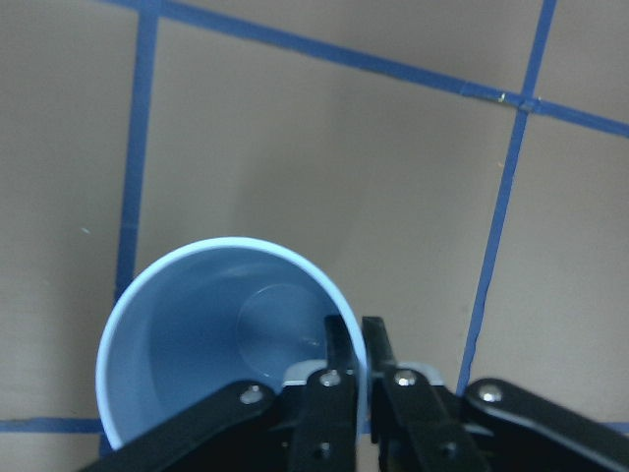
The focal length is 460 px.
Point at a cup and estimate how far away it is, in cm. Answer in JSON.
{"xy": [226, 310], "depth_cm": 21.7}
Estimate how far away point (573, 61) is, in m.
0.319
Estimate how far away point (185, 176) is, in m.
0.264
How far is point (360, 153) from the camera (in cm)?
28.9
